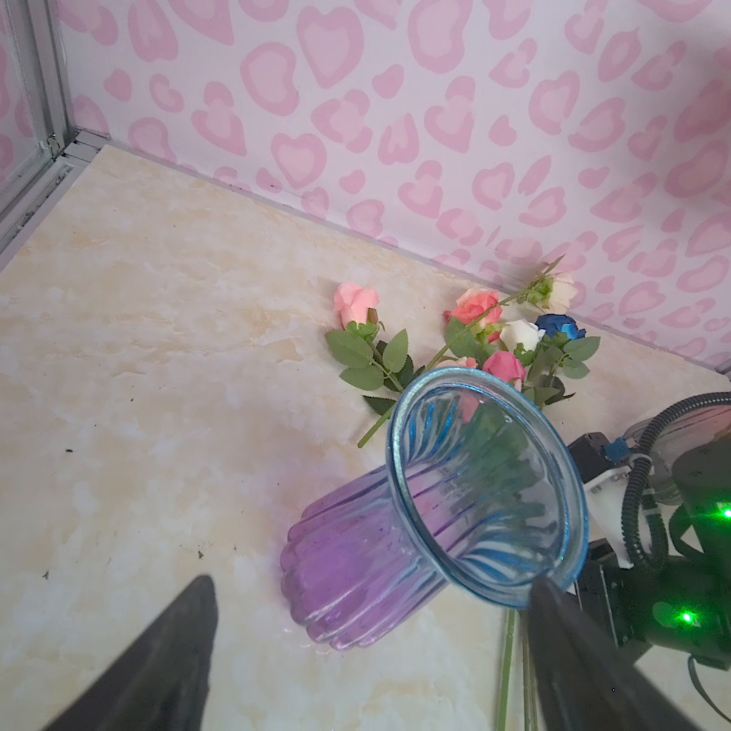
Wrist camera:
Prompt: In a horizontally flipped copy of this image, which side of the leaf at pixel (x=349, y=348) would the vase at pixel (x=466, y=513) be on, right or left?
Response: left

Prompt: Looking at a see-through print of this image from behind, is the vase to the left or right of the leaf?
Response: left

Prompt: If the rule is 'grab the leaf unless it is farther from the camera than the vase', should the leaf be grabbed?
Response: no

